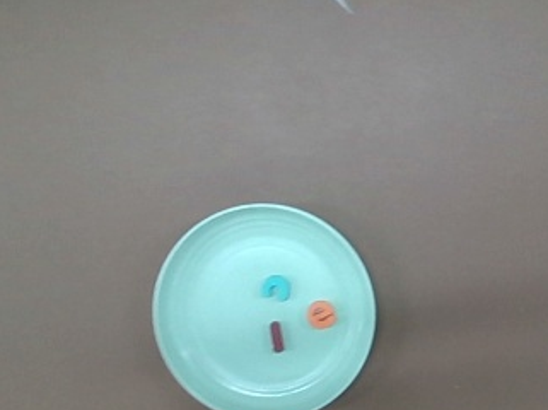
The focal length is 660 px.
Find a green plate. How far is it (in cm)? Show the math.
Pixel: (250, 342)
Edges: (152, 312), (374, 312)
Size in the image = 374 - 152 = 222 px
True size ≈ 19.7 cm
Depth = focal length · true size / size in the image = 660 · 19.7 / 222 = 58.6 cm
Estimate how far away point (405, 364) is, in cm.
61.7
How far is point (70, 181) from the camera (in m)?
0.600
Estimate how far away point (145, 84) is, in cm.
58.7
